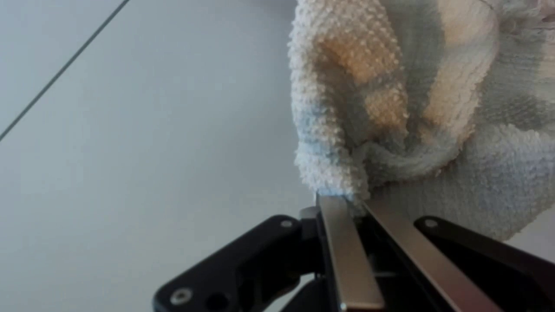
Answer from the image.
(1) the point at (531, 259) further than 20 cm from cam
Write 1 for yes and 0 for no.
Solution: 0
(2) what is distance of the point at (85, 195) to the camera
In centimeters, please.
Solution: About 72.4 cm.
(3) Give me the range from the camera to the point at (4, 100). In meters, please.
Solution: 0.750 m or so.
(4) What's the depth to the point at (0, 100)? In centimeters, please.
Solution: It's 75.0 cm away.
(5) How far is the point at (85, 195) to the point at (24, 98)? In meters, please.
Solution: Roughly 0.282 m in a straight line.
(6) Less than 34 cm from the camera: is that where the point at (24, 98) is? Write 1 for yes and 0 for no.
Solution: 0
